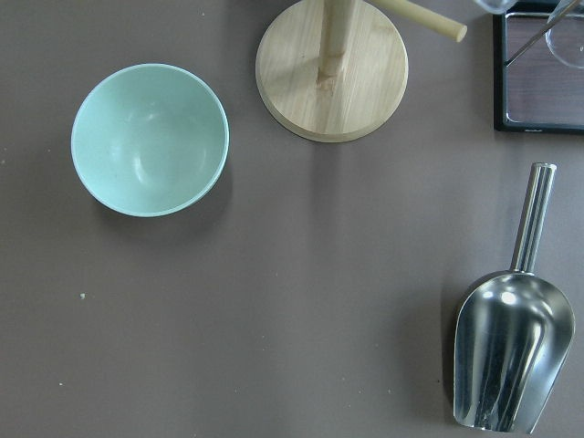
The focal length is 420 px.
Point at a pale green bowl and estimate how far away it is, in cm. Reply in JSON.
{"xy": [151, 134], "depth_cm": 40.2}
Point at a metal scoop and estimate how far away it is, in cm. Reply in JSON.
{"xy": [516, 318], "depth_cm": 36.0}
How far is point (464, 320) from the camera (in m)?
0.37
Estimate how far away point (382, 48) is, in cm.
41.3
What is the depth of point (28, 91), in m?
0.42
